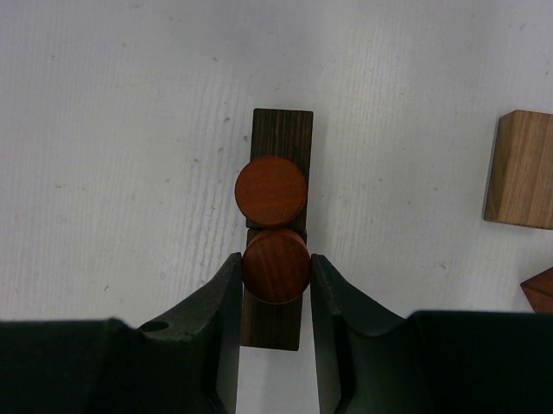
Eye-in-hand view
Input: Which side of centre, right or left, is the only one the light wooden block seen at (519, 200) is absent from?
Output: left
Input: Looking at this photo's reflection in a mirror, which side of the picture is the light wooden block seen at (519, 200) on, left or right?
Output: left
